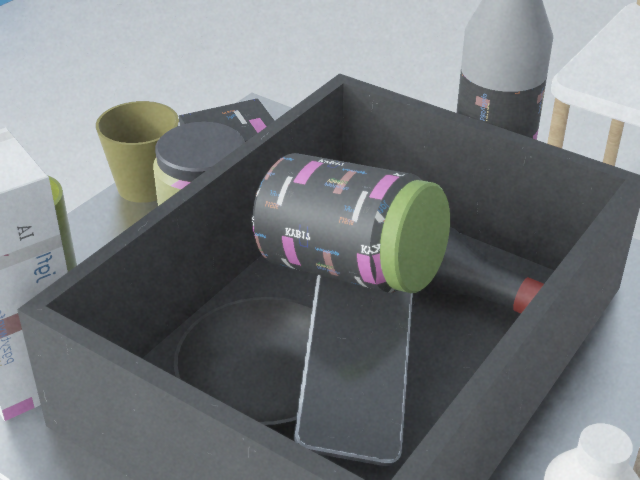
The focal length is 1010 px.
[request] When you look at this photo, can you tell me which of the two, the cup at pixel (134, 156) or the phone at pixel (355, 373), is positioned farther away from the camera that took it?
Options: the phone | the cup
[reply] the cup
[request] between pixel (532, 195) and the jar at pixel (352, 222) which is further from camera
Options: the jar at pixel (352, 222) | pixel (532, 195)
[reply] pixel (532, 195)
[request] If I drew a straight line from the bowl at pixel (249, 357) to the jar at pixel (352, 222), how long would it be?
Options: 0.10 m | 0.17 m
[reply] 0.17 m
